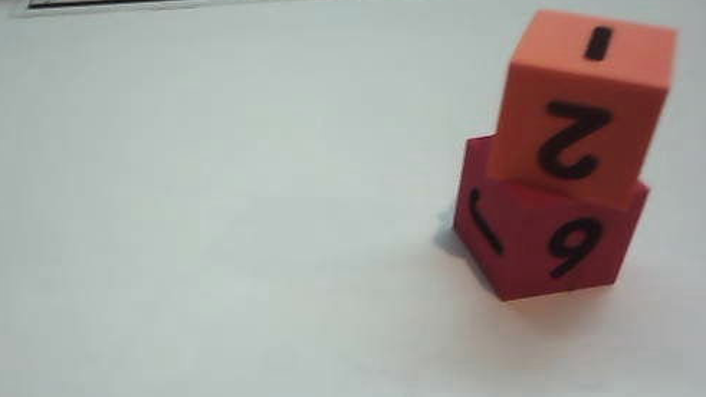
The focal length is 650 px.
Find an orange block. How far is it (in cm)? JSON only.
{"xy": [588, 78], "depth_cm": 22.1}
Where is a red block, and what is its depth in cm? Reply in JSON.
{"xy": [538, 242], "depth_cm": 25.7}
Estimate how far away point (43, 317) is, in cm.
27.9
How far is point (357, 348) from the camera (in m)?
0.257
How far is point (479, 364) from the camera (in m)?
0.248
